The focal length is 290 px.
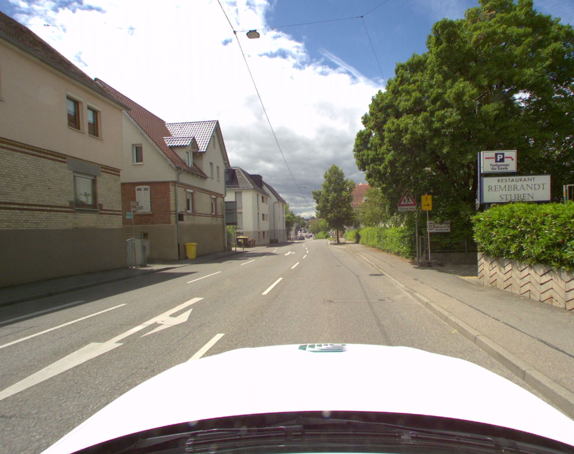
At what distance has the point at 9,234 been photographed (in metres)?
10.1

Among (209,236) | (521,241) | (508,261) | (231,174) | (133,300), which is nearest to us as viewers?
(521,241)

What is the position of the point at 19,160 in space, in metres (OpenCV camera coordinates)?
(-8.56, -2.10, 10.60)

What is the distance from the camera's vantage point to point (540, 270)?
16.8ft

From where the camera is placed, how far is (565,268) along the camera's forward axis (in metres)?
4.49

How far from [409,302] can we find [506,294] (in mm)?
2066

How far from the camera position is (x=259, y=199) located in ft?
150

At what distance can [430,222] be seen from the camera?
1192cm

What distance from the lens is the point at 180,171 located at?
806 inches

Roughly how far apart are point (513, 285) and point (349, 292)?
3713 mm

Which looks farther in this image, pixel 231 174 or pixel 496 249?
pixel 231 174

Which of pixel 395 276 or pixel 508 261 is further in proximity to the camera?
pixel 395 276

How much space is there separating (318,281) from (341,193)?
32753 millimetres

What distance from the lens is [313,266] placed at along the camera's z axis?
45.7 feet

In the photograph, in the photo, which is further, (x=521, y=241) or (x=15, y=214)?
(x=15, y=214)

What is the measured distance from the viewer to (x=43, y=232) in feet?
36.8

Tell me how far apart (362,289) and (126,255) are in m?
12.3

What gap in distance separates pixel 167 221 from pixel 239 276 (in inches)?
434

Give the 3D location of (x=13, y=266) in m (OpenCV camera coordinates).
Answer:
(-8.45, 1.24, 10.19)

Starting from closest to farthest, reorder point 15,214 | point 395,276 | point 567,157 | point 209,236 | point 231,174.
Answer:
1. point 395,276
2. point 15,214
3. point 567,157
4. point 209,236
5. point 231,174

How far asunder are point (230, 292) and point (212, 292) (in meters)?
0.50

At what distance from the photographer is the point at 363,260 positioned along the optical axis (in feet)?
53.6

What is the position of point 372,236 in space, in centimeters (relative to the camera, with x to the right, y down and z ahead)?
(784, 86, 2601)
